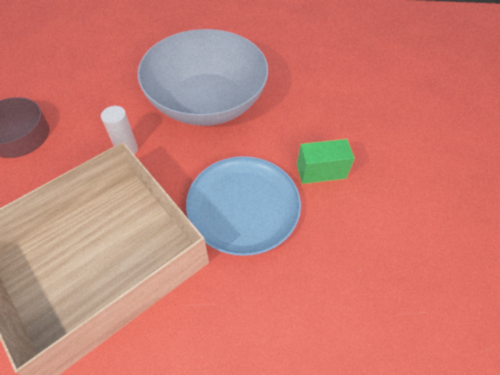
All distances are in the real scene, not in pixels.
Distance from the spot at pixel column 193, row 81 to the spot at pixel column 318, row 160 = 9 inches
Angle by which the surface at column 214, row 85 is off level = 0°
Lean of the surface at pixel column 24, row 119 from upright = 90°
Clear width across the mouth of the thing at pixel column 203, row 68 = 7 inches
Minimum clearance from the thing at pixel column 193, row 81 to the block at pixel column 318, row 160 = 3 inches
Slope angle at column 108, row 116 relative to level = 0°
